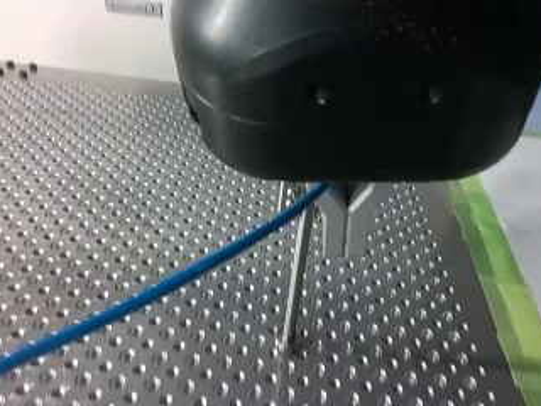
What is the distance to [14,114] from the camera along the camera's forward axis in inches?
23.48

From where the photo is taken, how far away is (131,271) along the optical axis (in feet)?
1.293

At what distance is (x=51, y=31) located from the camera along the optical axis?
3.730 ft

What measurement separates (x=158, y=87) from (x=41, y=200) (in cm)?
29.6

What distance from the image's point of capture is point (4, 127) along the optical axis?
0.568m

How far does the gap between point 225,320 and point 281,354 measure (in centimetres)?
4.7

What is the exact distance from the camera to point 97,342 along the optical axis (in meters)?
0.332

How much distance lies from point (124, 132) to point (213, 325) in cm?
30.7

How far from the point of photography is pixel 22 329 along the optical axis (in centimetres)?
33.7

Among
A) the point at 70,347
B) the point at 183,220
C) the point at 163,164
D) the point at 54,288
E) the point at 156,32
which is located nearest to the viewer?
the point at 70,347

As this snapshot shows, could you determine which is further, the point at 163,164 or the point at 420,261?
the point at 163,164

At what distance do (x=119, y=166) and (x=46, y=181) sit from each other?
0.067 m

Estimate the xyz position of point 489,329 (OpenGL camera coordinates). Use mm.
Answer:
(162, -93, -369)

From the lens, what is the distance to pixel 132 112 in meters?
0.631

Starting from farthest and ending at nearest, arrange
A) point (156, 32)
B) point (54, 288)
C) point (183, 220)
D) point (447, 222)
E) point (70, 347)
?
point (156, 32)
point (447, 222)
point (183, 220)
point (54, 288)
point (70, 347)

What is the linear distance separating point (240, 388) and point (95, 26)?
101.1 centimetres

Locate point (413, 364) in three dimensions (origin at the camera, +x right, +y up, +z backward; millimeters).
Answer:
(95, -108, -334)

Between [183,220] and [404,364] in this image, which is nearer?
[404,364]

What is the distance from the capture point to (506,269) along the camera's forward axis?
43.2 centimetres

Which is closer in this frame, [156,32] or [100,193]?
[100,193]

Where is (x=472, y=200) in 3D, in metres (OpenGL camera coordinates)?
(0.214, 0.003, -0.532)

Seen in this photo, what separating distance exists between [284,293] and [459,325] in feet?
0.433

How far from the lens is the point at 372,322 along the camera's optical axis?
14.39 inches
